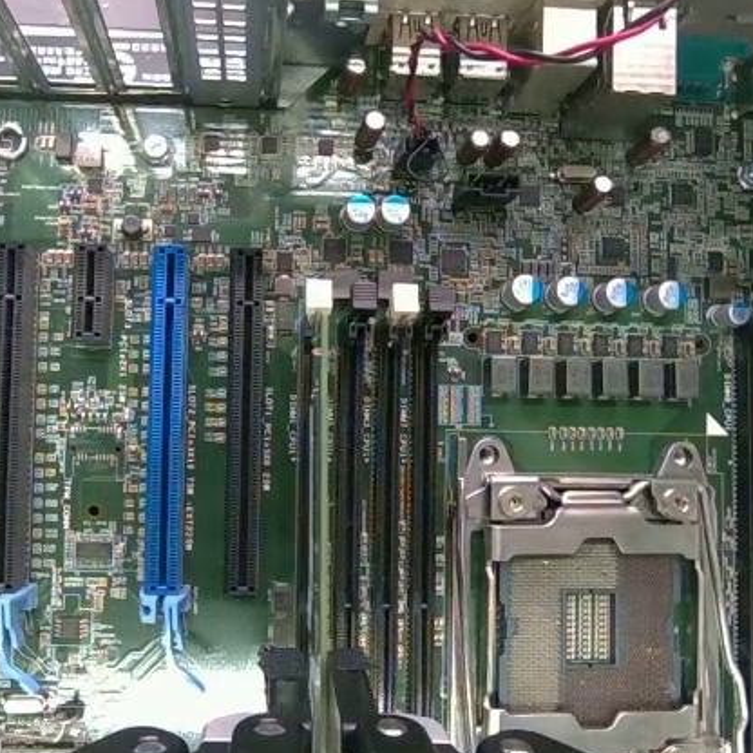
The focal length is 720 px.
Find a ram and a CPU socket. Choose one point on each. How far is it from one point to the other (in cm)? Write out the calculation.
Ram: pixel (321, 491), depth: about 19.5 cm
CPU socket: pixel (590, 614), depth: about 19.7 cm
Gap in the image plane: about 8.3 cm
Depth gap = 19.7 - 19.5 = 0.2 cm
Straight-line distance = sqrt(gap in the image plane^2 + depth gap^2) = sqrt(8.3^2 + 0.2^2) = 8.3 cm
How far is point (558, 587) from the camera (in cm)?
19.6
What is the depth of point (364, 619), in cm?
19.4
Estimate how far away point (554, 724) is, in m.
0.19
